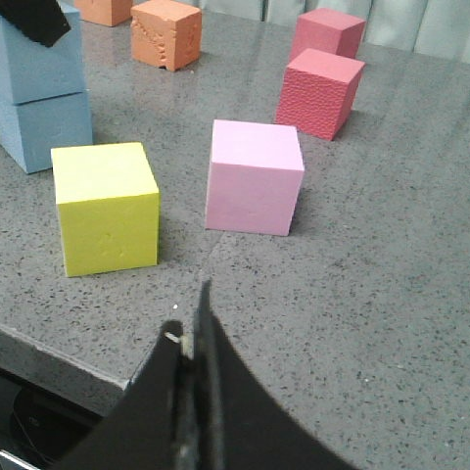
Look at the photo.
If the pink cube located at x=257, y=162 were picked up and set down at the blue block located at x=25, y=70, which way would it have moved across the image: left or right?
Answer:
left
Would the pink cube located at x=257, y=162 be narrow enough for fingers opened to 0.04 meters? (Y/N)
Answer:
N
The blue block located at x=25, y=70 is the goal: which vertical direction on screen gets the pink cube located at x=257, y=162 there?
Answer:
up
